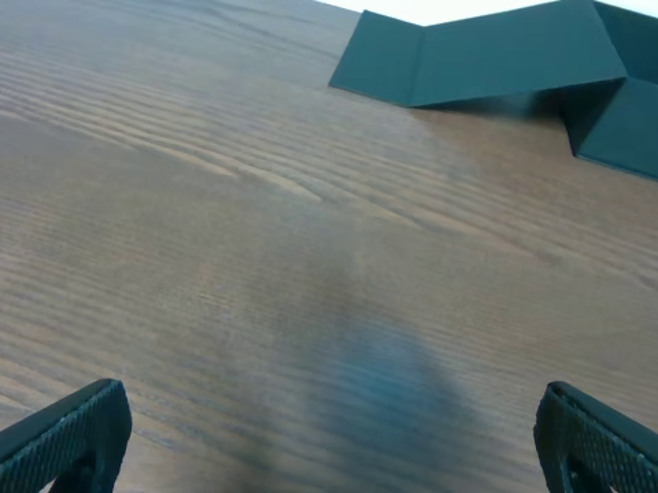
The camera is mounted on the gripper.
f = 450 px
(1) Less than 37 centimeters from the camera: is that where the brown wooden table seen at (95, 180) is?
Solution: yep
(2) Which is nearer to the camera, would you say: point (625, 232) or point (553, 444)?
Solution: point (553, 444)
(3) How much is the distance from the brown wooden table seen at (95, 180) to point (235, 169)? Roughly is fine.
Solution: approximately 9 centimeters
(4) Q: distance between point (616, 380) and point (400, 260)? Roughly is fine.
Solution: approximately 15 centimeters
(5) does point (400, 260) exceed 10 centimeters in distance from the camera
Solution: yep
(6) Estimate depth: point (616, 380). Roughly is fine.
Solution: approximately 26 centimeters
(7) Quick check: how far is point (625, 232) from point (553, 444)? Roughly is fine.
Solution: approximately 34 centimeters
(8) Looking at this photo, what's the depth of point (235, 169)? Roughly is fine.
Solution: approximately 32 centimeters
